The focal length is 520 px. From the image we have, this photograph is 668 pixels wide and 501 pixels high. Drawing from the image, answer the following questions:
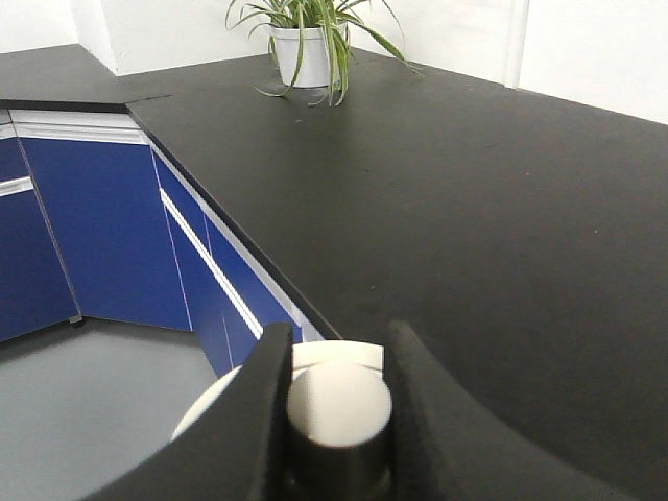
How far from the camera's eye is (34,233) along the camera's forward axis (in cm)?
144.1

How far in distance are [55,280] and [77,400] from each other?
0.359 metres

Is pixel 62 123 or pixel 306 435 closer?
pixel 306 435

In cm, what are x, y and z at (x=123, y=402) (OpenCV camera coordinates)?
(-56.9, 46.0, 139.5)

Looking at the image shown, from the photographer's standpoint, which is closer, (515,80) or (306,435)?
(306,435)

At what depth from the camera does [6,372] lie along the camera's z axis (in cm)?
151.6

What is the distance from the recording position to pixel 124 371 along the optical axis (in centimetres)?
148.8

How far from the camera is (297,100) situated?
1.138 meters

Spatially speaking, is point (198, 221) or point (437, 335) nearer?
point (437, 335)

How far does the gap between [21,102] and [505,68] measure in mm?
1155

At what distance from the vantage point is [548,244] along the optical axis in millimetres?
575

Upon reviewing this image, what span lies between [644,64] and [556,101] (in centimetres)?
16.9

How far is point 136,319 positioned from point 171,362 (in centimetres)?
19.2

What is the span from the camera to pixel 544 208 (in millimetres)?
647

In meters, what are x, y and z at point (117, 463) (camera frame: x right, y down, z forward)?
(-0.519, 0.554, 1.234)

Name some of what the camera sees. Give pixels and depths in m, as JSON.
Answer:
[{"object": "potted plant", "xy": [304, 41], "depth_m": 1.146}]

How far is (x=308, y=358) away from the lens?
0.148 meters

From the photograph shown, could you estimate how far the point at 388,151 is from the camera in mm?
839
